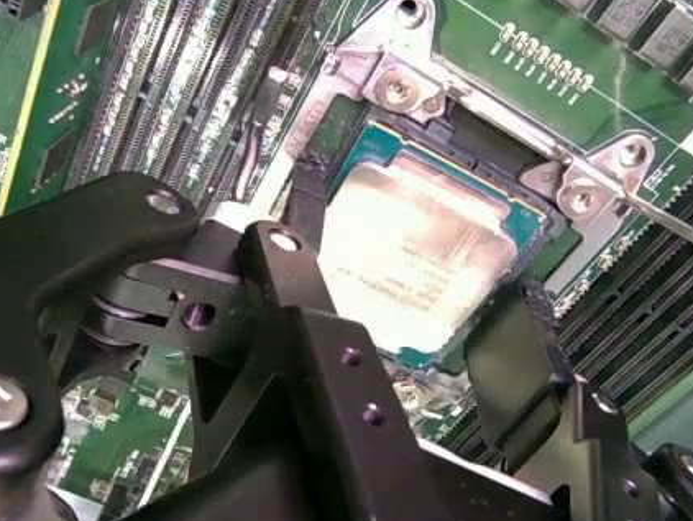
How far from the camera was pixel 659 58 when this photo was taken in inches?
4.82

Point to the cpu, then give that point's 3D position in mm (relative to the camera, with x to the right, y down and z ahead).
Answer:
(421, 250), at (17, -2, 148)

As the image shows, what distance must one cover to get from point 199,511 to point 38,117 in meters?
0.081

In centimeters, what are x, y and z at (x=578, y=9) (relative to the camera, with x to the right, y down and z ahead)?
(4.2, -4.5, 12.0)

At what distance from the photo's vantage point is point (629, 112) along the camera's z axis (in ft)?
0.443

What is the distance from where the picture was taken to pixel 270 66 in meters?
0.135

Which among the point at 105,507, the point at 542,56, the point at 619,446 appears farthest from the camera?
the point at 105,507

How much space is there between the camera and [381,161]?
0.456 feet

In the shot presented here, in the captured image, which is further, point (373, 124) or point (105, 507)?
point (105, 507)

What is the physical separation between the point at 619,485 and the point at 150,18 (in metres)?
0.118

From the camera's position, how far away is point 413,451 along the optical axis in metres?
0.075

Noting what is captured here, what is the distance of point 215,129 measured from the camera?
0.467 feet

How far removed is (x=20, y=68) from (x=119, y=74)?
23 millimetres

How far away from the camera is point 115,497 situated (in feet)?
0.717

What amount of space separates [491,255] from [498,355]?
2.3 cm

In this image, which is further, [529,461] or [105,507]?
[105,507]

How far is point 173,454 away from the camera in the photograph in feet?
0.671

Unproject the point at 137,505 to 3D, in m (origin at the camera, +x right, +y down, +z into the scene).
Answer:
(-0.072, 0.084, 0.220)
